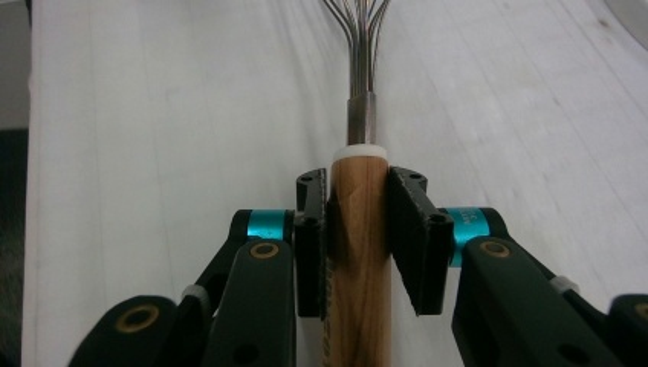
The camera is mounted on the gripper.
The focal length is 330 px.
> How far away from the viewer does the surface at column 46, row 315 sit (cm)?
11.1 centimeters
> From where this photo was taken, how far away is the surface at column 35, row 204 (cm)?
12.5 centimeters
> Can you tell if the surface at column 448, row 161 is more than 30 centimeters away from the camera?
no
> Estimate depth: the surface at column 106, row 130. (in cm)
13.6 centimeters
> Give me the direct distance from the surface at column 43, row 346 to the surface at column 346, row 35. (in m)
0.160 meters
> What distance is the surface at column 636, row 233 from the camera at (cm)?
11.6 centimeters
